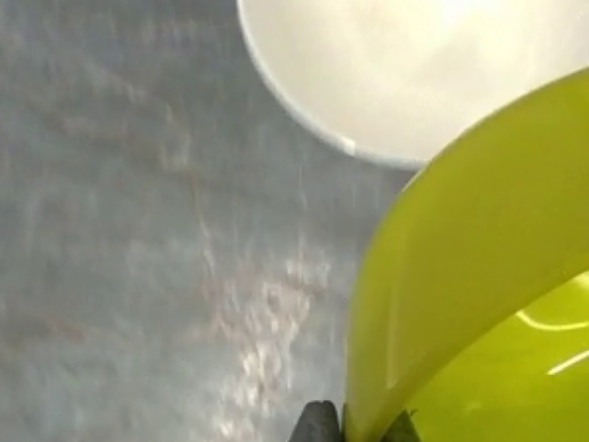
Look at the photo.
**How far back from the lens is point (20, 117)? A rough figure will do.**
That's 360mm.

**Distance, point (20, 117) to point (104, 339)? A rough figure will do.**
It comes to 95mm.

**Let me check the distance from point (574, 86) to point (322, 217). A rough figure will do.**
roughly 219mm

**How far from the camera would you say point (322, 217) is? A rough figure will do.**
I'd say 341mm.

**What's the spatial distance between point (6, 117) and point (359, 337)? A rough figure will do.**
About 272mm.

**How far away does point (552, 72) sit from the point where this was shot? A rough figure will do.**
Point (552, 72) sits about 273mm away.

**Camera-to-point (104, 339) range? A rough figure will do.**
The depth is 348mm.

